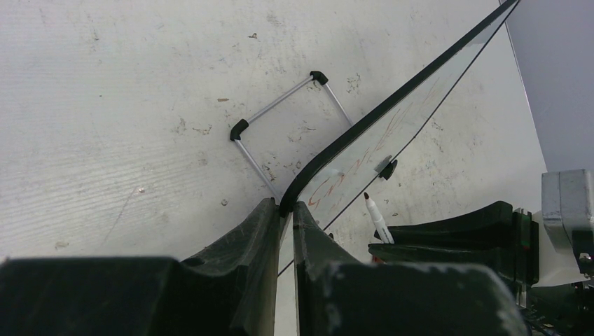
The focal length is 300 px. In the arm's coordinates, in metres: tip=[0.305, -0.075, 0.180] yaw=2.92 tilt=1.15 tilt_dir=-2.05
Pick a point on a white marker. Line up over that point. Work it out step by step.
White marker: at (384, 234)
Spot straight below the gripper: (202, 218)
Gap right in the image ≈ 0.156 m
Gap up in the image ≈ -0.013 m
Image right, in the arm's axes = (cos(yaw), sin(yaw)) = (cos(2.92), sin(2.92)) = (-0.976, 0.220)
Image up, in the arm's axes = (-sin(yaw), cos(yaw)) = (-0.220, -0.976)
Move = gap right × image right + gap up × image up = 0.156 × (-0.976, 0.220) + (-0.013) × (-0.220, -0.976) = (-0.149, 0.047) m
Goal = tip + move = (0.305, -0.075) + (-0.149, 0.047) = (0.156, -0.028) m
Length of the move = √((-0.149)² + 0.047²) = 0.156 m
Lined up before moving (within 0.02 m)? 0.156 ≥ 0.02, so no
